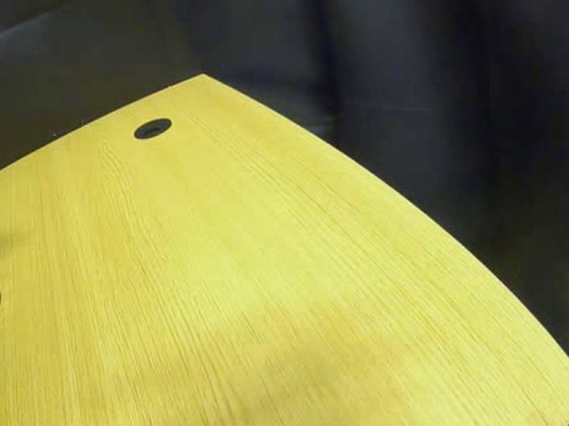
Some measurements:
Question: Of the point at (121, 24) and the point at (285, 208), which lies nearer to the camera?
Answer: The point at (285, 208)

Question: Of the point at (369, 379) and the point at (139, 202), which lies nearer to the camera?
Answer: The point at (369, 379)

Question: Of the point at (112, 114) and the point at (49, 61), which lies nearer to the camera?
Answer: The point at (49, 61)

Question: From the camera, how far is the point at (132, 411)?
Answer: 232 mm

Question: How far would I have to move to get from the point at (49, 61) to the point at (121, 24) in a straight line?
Answer: 124 mm

Question: Estimate the real-world distance between the point at (285, 208) and the point at (139, 202).
Answer: 157 mm

